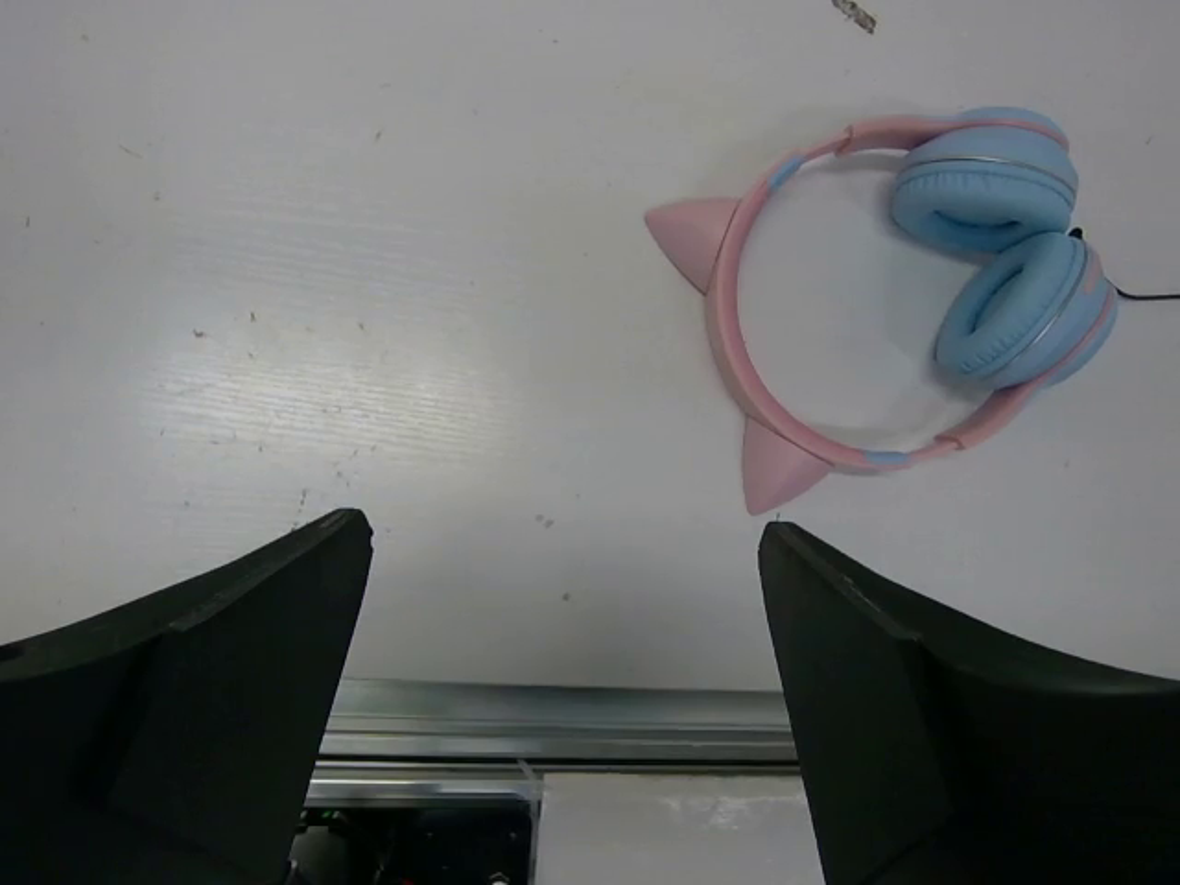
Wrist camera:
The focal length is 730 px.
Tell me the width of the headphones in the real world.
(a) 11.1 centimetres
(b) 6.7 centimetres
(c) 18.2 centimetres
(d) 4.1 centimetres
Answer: (c) 18.2 centimetres
